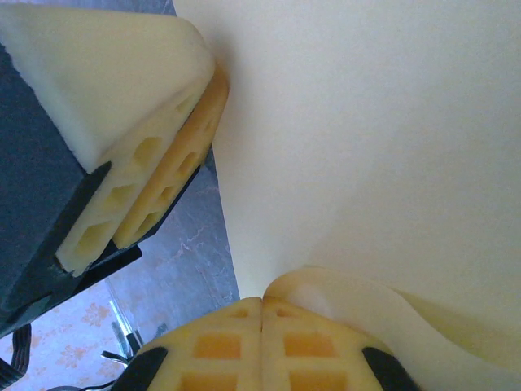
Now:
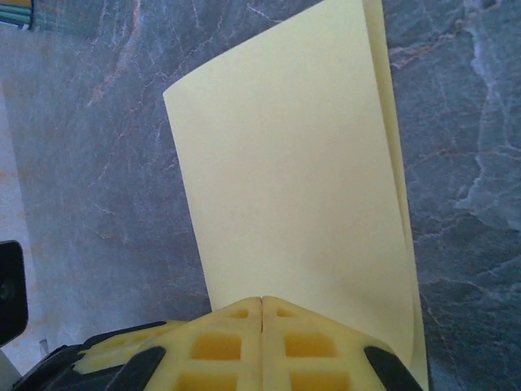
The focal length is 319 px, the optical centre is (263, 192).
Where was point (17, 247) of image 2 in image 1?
moved
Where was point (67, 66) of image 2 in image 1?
out of view
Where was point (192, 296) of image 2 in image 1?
[204, 195]
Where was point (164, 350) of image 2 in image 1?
on the gripper
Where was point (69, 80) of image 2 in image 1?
out of view
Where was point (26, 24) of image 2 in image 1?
out of view
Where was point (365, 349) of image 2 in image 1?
on the gripper
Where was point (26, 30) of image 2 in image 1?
out of view
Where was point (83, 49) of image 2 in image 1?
out of view
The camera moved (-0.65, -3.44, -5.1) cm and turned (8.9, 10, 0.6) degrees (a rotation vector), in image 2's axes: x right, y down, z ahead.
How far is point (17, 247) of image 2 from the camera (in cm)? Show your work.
In image 1: it moved, so can't triangulate
Depth ~ 14.9 cm
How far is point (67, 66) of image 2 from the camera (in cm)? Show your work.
In image 1: out of view, so can't triangulate
Depth ~ 25.3 cm
